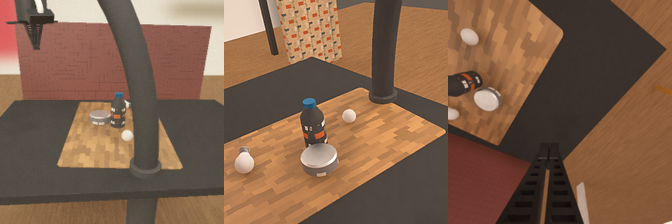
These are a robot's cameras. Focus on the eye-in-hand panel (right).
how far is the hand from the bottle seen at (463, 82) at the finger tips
0.359 meters
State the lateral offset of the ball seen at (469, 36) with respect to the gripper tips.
Left: 0.232 meters
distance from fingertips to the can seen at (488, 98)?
0.376 meters
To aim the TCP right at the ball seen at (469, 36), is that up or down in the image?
Up
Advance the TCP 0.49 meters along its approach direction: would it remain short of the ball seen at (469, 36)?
No
